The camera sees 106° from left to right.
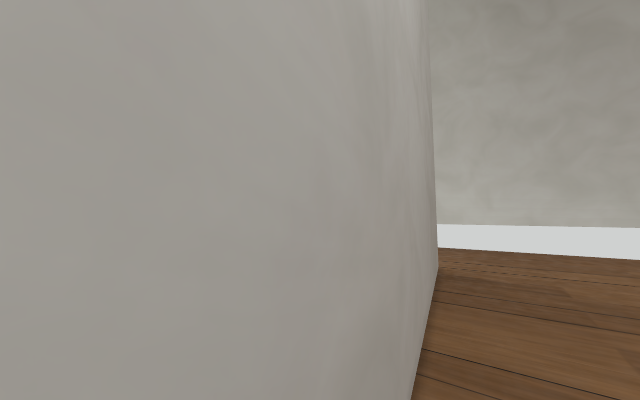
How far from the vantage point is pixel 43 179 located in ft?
0.309

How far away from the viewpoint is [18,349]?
0.288ft

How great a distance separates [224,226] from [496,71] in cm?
354.1

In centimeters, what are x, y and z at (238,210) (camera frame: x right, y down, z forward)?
(-6.0, 0.8, 17.7)

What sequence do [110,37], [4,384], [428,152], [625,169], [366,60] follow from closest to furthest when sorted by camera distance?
[4,384] → [110,37] → [366,60] → [428,152] → [625,169]

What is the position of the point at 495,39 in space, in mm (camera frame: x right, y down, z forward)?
(1936, -1770, 2657)

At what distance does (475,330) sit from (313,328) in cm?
105.0

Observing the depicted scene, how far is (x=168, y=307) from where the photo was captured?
0.436 ft

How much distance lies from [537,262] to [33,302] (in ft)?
7.385

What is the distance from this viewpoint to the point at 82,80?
105 mm

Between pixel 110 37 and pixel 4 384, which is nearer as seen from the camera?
pixel 4 384

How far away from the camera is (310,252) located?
260 millimetres

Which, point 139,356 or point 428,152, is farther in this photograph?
point 428,152

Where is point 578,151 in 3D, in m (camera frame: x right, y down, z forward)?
(2.600, -0.488, 2.423)

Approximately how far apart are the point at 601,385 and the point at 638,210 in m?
2.710

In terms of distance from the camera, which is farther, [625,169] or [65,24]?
[625,169]

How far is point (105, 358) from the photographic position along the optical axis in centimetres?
10.9

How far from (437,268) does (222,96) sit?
69.37 inches

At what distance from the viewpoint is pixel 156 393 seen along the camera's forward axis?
0.415ft

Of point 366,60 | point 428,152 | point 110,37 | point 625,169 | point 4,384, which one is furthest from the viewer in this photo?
point 625,169

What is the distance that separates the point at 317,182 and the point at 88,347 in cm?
21.5

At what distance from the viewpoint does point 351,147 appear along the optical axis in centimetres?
36.9

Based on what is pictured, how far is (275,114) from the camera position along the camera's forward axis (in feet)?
0.709
